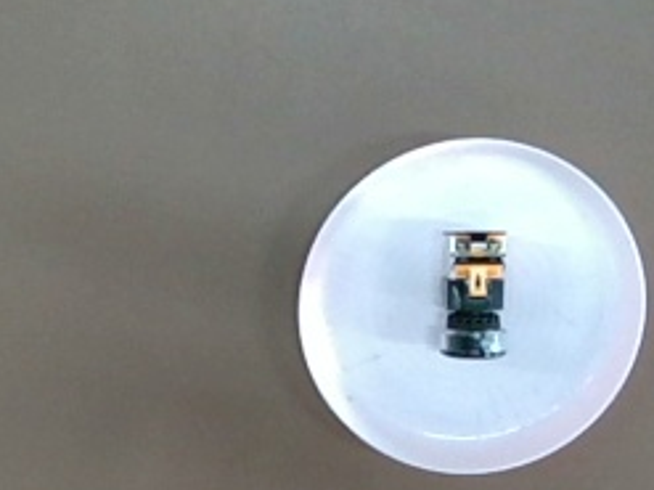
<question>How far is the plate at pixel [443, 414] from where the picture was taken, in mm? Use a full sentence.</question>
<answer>From the look of it, the plate at pixel [443, 414] is 580 mm from the camera.</answer>
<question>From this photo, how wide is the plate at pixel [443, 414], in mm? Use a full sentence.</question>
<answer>The plate at pixel [443, 414] is roughly 185 mm across.</answer>
